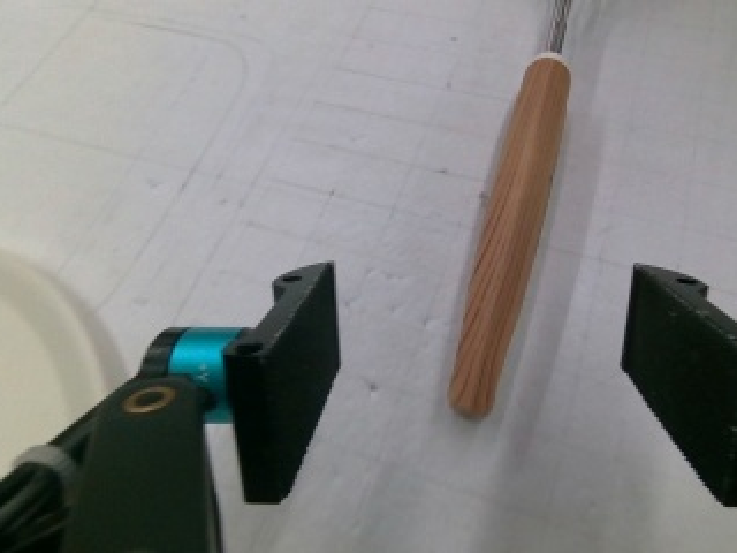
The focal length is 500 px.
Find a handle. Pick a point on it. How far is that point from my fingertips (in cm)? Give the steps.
Where the fingertips would meet: pixel (478, 309), depth ~ 11.4 cm
Handle: pixel (517, 217), depth ~ 15.0 cm
Ahead = object depth - fingertip depth = 15.0 - 11.4 = 3.6 cm
Right of the fingertips ~ 1.5 cm
Down from the fingertips ~ -2.5 cm
Straight-line distance = sqrt(ahead**2 + right**2 + down**2) = sqrt(3.6**2 + 1.5**2 + (-2.5)**2) = 4.6 cm
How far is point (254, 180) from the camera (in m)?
0.184
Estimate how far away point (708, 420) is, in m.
0.077
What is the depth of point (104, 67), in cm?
21.6
